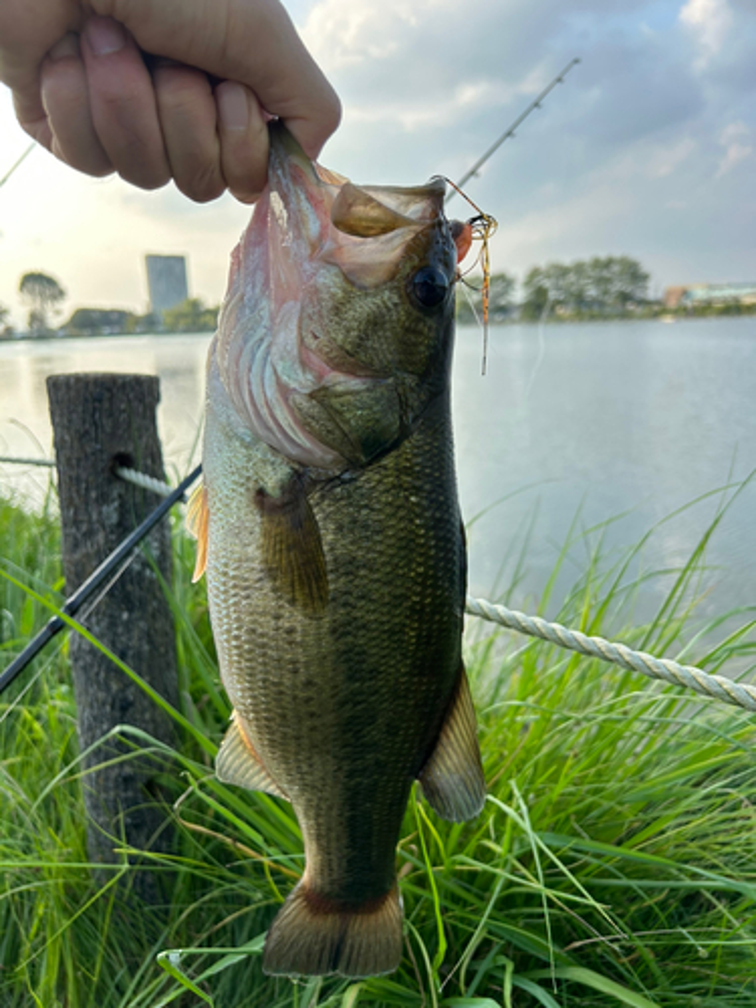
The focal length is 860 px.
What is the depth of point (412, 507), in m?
0.567
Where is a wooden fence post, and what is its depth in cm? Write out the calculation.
Pixel: (123, 609)
Endpoints: (103, 375), (148, 900)
Size in the image = sqrt((148 - 103)^2 + (900 - 375)^2) = 527 px
Real size ≈ 60.0 cm
Depth = focal length * real size / size in the image = 860 * 60.0 / 527 = 97.9 cm
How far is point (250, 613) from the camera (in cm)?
56.8
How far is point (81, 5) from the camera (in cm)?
49.7
